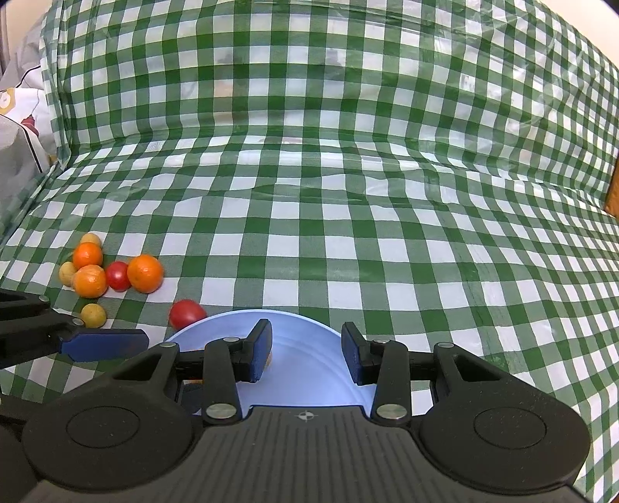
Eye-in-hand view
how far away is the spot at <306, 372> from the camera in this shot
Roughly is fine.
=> Its depth is about 9 inches.
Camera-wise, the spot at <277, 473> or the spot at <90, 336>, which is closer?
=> the spot at <277, 473>
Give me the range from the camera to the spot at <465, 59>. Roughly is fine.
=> I'd say 14 inches.
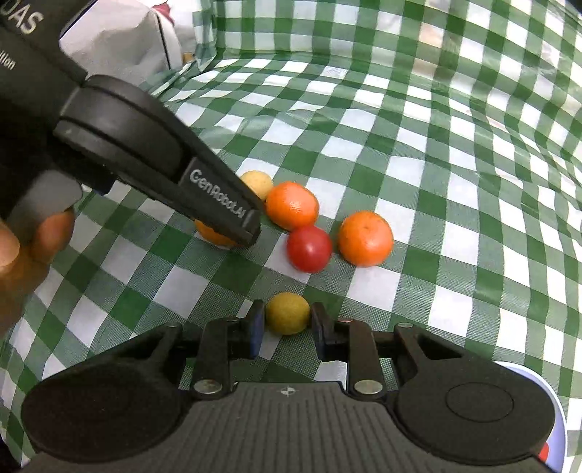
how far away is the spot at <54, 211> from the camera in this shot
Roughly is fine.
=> Its depth is about 3 inches.
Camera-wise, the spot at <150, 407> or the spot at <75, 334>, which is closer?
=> the spot at <150, 407>
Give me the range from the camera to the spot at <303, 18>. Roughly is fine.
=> I'd say 12 inches.
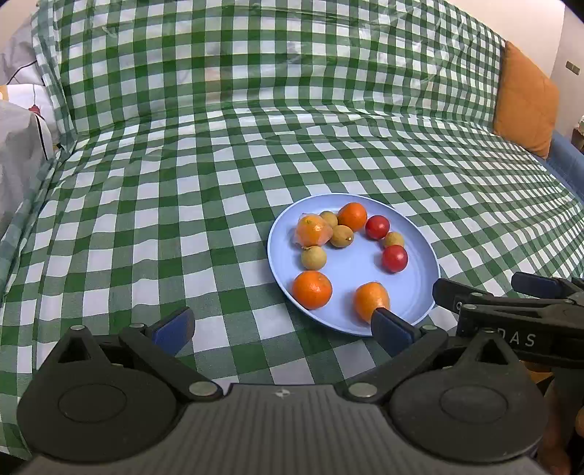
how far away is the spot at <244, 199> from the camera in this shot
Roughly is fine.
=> Its depth is about 14 inches.
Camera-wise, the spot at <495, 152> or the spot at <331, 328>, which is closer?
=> the spot at <331, 328>
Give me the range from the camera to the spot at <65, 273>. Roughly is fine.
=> I'd say 10 inches.
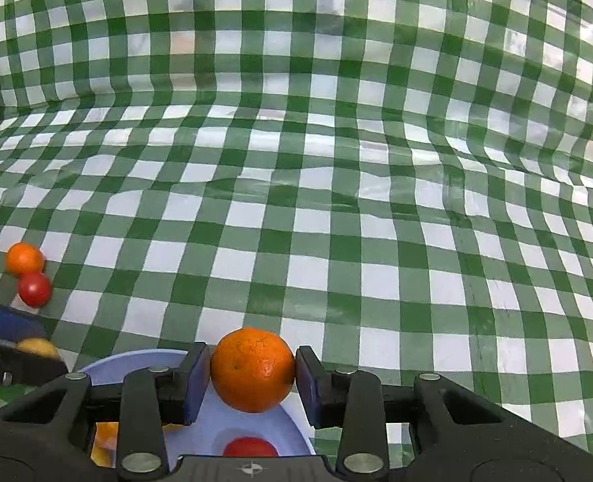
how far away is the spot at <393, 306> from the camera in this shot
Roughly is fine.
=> Its depth is about 12 inches.
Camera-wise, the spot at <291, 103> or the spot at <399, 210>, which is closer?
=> the spot at <399, 210>
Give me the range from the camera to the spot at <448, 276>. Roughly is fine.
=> I'd say 13 inches.
